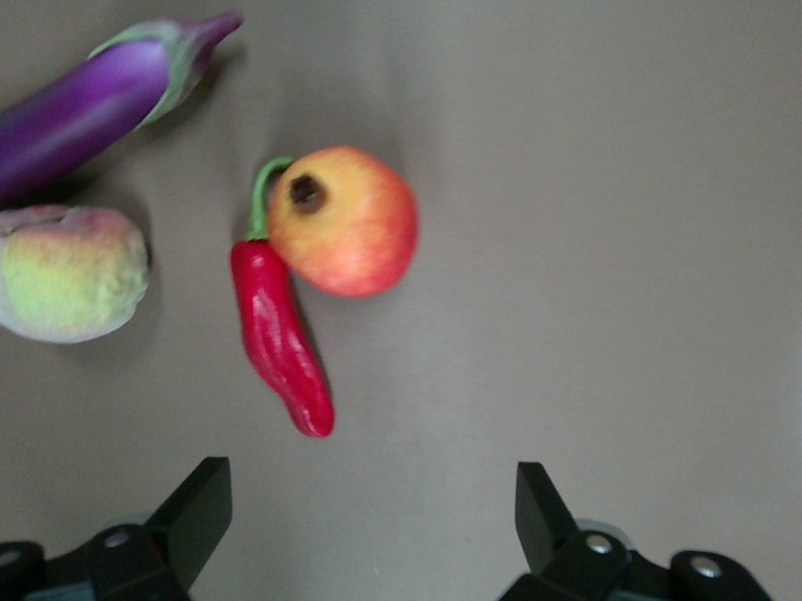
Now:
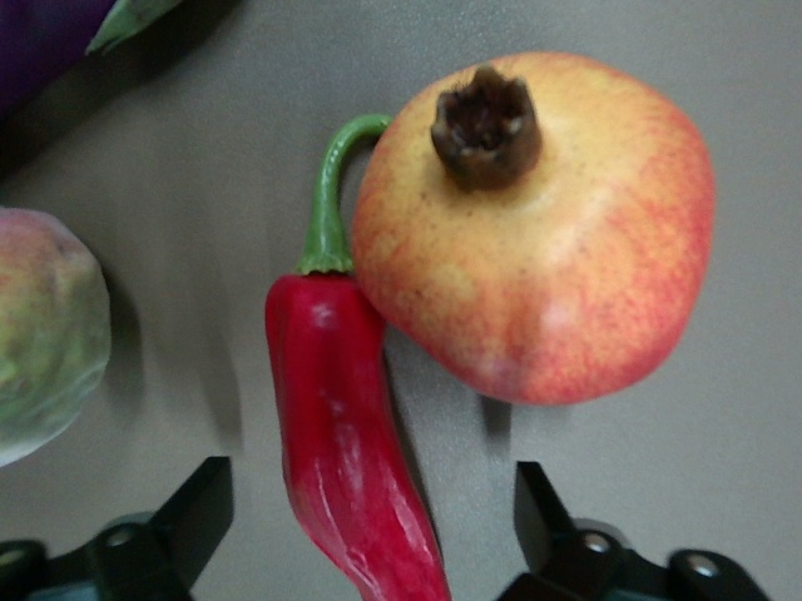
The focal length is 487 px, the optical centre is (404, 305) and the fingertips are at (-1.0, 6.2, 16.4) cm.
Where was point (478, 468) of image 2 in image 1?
[339, 327]
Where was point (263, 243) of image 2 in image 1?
[228, 223]
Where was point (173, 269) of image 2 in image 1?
[182, 238]
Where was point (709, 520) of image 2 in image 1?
[452, 342]
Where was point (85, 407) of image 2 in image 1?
[140, 307]
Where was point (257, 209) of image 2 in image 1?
[224, 204]
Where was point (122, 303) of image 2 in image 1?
[153, 254]
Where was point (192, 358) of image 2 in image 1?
[192, 282]
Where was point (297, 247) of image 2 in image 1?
[245, 226]
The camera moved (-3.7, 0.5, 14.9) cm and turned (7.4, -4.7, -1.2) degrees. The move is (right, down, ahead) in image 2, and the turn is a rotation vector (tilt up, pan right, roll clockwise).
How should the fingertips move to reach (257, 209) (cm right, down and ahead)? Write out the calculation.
In image 1: (224, 204)
Lens distortion: small
Corrected for the turn = (224, 204) rotated by (-7.4, 4.7, 1.2) degrees = (272, 267)
Disparity in y = 267 − 209 = 58 px
Pixels from centre = 267 − 305 = -38 px
Depth = (focal length × move down − pixels from centre × move ahead) ÷ disparity = (487 × 0.5 − (-38) × 14.9) ÷ 58 = (243.5 − (-566.2)) ÷ 58 = 809.7 ÷ 58 = 14.0 cm
Right of the camera = (x − centre x) × depth ÷ focal length = (257 − 404) × 14.0 ÷ 487 = -4.2 cm
Down from the camera = (y − centre y) × depth ÷ focal length = (209 − 305) × 14.0 ÷ 487 = -2.8 cm
Offset = (right, down, depth) − fingertips = (-4.2, -2.8, 14.0) − (-1.0, 6.2, 16.4) = (-3.2, -9.0, -2.4) cm
Would closing now pinch that exact spot? no
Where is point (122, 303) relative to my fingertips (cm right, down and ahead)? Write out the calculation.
In image 1: (153, 254)
Lens distortion: small
Corrected for the turn = (153, 254) rotated by (-7.4, 4.7, 1.2) degrees = (203, 313)
Disparity in x = 203 − 122 = 81 px
Pixels from centre = 203 − 404 = -201 px
Depth = (focal length × move right − pixels from centre × move ahead) ÷ disparity = (487 × (-3.7) − (-201) × 14.9) ÷ 81 = (-1801.9 − (-2994.9)) ÷ 81 = 1193 ÷ 81 = 14.7 cm
Right of the camera = (x − centre x) × depth ÷ focal length = (122 − 404) × 14.7 ÷ 487 = -8.5 cm
Down from the camera = (y − centre y) × depth ÷ focal length = (303 − 305) × 14.7 ÷ 487 = -0.1 cm
Offset = (right, down, depth) − fingertips = (-8.5, -0.1, 14.7) − (-1.0, 6.2, 16.4) = (-7.5, -6.3, -1.7) cm
Would closing now pinch that exact spot? no
